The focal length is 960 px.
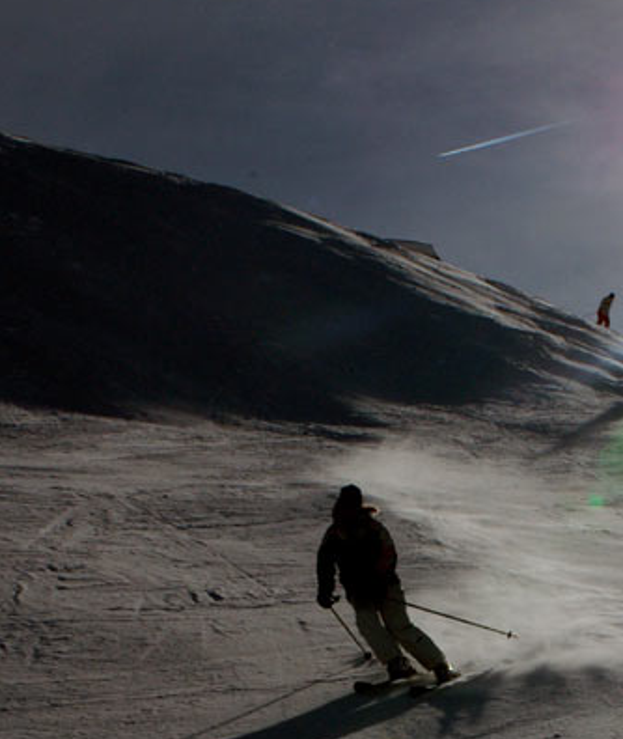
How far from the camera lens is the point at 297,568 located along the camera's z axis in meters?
10.0

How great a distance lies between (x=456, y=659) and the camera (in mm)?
7538

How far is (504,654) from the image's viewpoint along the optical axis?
745 cm

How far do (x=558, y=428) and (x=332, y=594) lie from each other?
49.0ft

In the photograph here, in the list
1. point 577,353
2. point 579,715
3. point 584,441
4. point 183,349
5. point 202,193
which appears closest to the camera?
point 579,715

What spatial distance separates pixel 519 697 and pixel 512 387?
19.3 meters

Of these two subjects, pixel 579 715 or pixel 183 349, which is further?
pixel 183 349

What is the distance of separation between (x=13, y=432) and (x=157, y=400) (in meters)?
4.34

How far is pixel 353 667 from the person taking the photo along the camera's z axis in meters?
7.48

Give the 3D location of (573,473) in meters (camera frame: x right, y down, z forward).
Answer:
(4.67, 1.82, 16.75)

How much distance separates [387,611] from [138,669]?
1891 millimetres

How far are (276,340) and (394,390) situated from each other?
3858 mm

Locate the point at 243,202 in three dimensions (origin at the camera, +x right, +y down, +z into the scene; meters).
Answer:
(-2.31, -5.87, 36.54)

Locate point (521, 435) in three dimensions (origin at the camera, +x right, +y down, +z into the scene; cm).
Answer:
(454, 141, 2054)

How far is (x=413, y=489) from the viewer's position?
1454 cm

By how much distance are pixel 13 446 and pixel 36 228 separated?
14.5 meters

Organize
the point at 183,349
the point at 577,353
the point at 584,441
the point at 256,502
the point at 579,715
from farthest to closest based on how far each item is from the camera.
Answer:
the point at 577,353, the point at 183,349, the point at 584,441, the point at 256,502, the point at 579,715

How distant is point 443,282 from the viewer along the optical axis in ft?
113

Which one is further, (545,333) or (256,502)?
(545,333)

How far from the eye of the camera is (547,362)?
27.8 meters

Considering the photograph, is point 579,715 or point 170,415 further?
point 170,415

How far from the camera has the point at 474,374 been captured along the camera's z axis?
25987 millimetres

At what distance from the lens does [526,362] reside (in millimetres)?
27404
